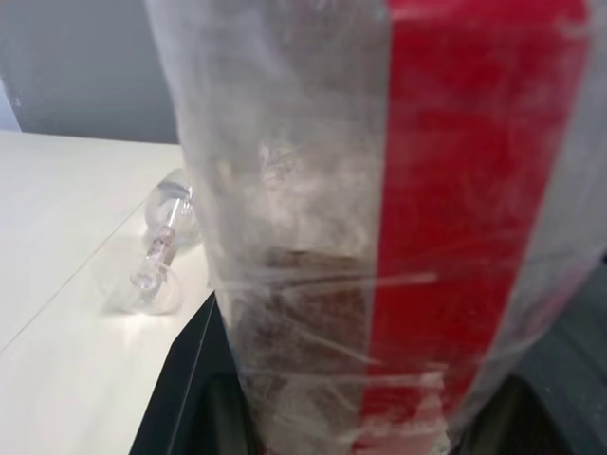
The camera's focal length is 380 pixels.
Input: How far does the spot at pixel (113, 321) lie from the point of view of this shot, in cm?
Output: 32.5 cm
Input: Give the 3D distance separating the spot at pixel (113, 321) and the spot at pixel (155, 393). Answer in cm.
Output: 30.7 cm
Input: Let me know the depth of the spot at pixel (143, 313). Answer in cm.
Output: 33.4 cm
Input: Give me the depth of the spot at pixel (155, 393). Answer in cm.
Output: 5.9 cm
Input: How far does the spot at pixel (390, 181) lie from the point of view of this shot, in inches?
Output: 2.7 in
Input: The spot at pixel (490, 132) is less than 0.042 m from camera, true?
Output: No
